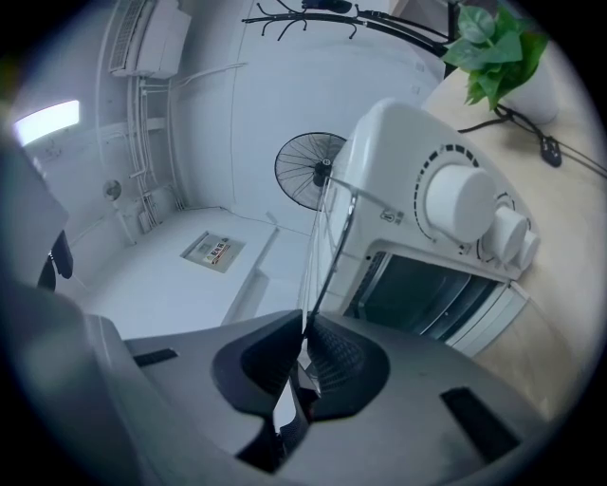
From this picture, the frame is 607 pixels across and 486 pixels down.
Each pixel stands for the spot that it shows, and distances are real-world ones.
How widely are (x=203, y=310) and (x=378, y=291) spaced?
1120 mm

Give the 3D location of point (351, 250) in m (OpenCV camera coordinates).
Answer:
(0.032, 0.008, 0.093)

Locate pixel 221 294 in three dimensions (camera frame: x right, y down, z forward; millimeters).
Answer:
(-636, 441, 976)

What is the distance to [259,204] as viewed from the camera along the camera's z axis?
1.728m

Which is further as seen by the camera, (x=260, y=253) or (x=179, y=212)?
(x=179, y=212)

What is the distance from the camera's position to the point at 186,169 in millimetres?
1536

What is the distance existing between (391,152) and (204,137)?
210.2 cm

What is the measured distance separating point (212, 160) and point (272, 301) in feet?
5.771

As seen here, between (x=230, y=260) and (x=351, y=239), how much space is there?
1.410m

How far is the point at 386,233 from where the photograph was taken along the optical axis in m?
0.068

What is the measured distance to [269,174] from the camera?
58.93 inches

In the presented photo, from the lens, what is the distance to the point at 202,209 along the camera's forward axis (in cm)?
187.8

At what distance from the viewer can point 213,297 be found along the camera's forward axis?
3.106 ft

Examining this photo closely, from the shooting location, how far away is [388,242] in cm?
8.8

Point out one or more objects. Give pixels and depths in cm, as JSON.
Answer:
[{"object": "white toaster oven", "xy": [413, 157], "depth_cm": 5.0}]

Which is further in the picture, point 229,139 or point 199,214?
point 199,214

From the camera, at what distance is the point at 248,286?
1.234 m

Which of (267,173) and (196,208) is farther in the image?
(196,208)
